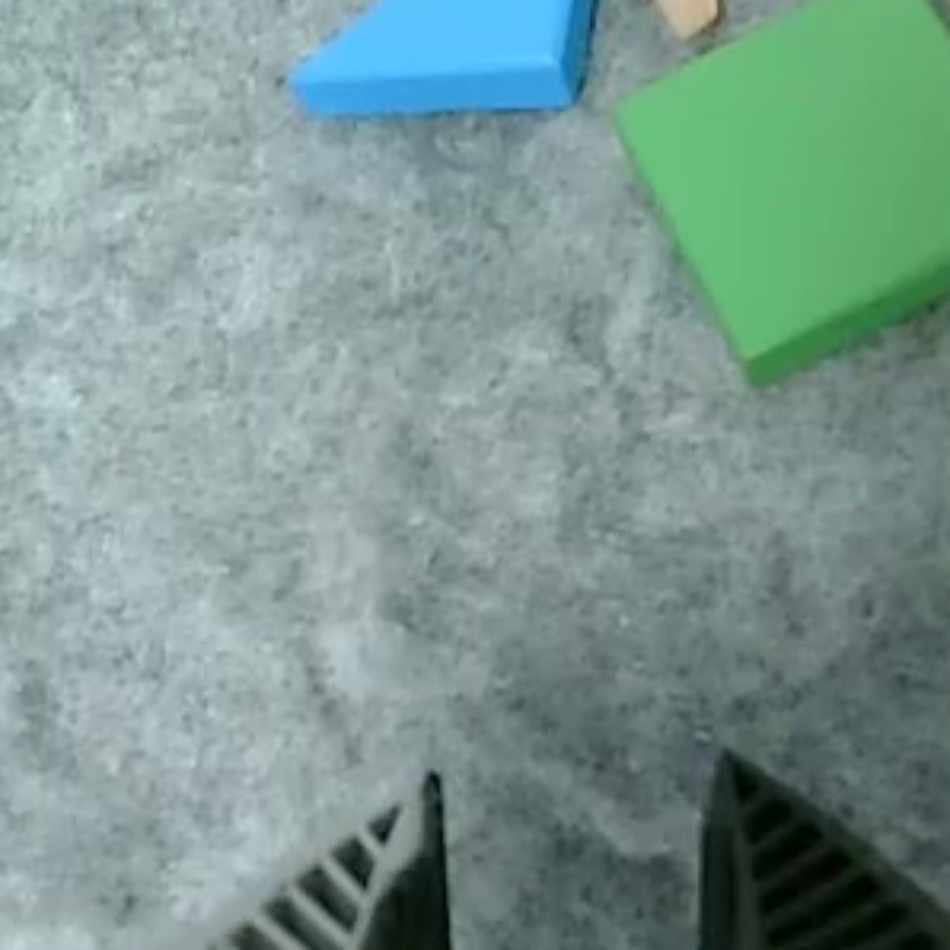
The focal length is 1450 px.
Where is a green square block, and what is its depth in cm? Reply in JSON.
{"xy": [830, 160], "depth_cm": 14.5}
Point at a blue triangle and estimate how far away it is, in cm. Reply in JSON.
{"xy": [482, 30], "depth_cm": 16.1}
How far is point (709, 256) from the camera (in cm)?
14.5
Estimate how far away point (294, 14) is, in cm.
17.7
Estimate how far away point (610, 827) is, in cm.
14.5
